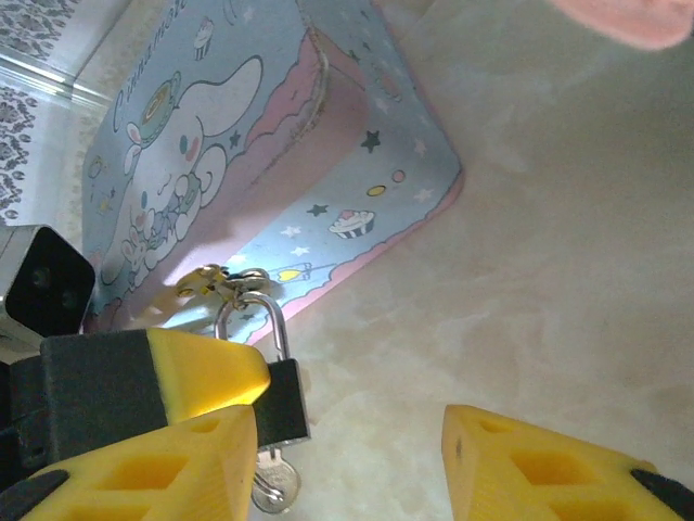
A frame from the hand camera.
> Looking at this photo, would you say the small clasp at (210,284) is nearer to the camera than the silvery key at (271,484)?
yes
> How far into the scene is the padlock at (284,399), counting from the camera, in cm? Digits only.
14.4
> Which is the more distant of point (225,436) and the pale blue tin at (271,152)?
pale blue tin at (271,152)
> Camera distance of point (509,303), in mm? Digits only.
140
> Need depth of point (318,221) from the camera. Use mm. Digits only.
145
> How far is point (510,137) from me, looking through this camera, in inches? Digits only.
5.8
